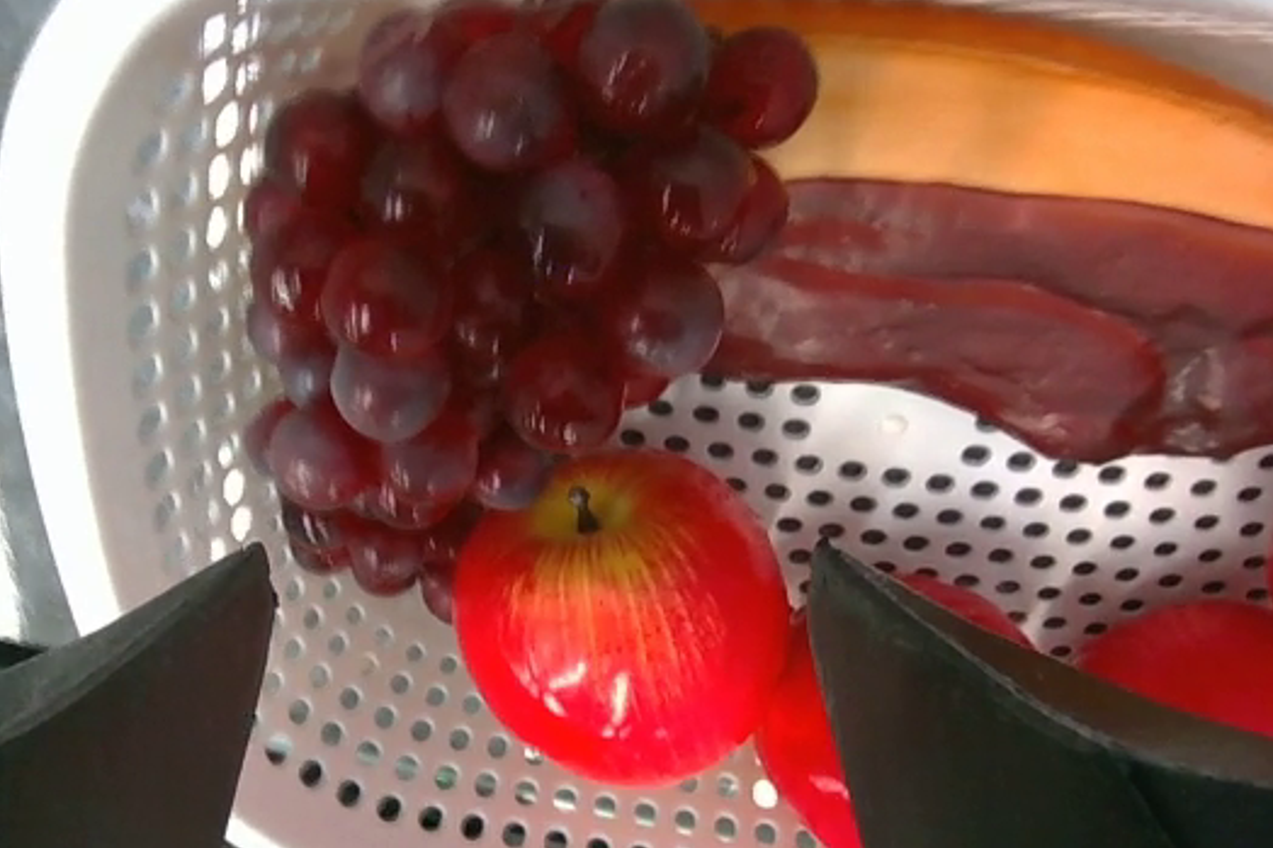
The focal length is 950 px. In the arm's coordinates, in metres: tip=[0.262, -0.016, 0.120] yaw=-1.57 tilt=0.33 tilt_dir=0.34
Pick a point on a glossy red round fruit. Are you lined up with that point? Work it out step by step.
Glossy red round fruit: pixel (1215, 659)
Spot straight below the gripper: (587, 302)
Error right in the image ≈ 0.155 m
Error up in the image ≈ -0.068 m
Image right, in the arm's axes = (cos(yaw), sin(yaw)) = (cos(-1.57), sin(-1.57)) = (0.001, -1.000)
Image up, in the arm's axes = (-sin(yaw), cos(yaw)) = (1.000, 0.001)
Move = error right × image right + error up × image up = 0.155 × (0.001, -1.000) + (-0.068) × (1.000, 0.001) = (-0.068, -0.155) m
Target = tip + move = (0.262, -0.016) + (-0.068, -0.155) = (0.194, -0.171) m
Length of the move = √((-0.068)² + (-0.155)²) = 0.169 m
Lined up (within 0.02 m)? 0.169 ≥ 0.02, so no
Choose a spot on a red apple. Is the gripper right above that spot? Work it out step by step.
Red apple: pixel (620, 608)
Spot straight below the gripper: (587, 302)
Error right in the image ≈ 0.013 m
Error up in the image ≈ -0.041 m
Image right, in the arm's axes = (cos(yaw), sin(yaw)) = (cos(-1.57), sin(-1.57)) = (0.001, -1.000)
Image up, in the arm's axes = (-sin(yaw), cos(yaw)) = (1.000, 0.001)
Move = error right × image right + error up × image up = 0.013 × (0.001, -1.000) + (-0.041) × (1.000, 0.001) = (-0.041, -0.013) m
Target = tip + move = (0.262, -0.016) + (-0.041, -0.013) = (0.221, -0.029) m
Length of the move = √((-0.041)² + (-0.013)²) = 0.043 m
Lined up (within 0.02 m)? 0.043 ≥ 0.02, so no
